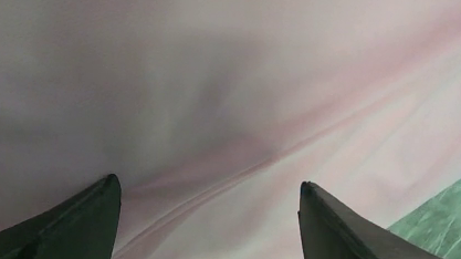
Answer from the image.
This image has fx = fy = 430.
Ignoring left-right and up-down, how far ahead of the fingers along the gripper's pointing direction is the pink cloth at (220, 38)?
37mm.
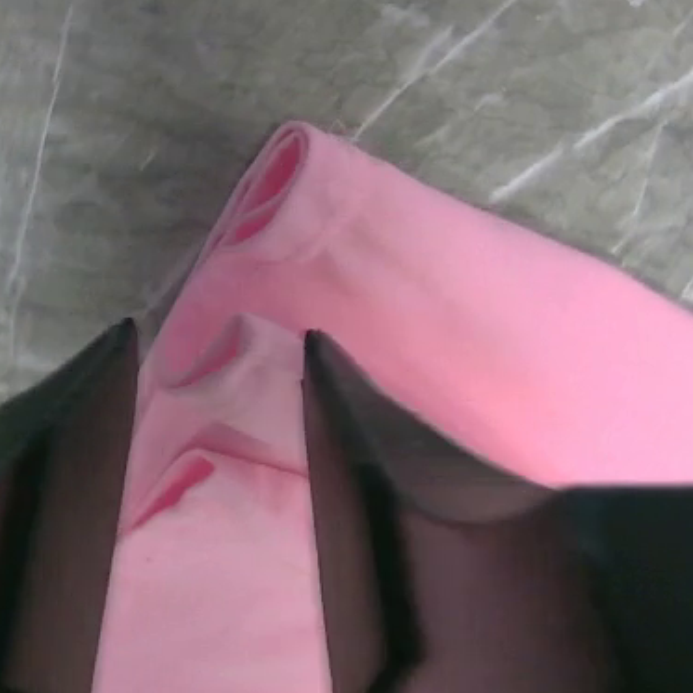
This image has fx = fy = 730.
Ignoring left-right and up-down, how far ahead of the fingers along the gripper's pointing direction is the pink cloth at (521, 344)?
40mm.
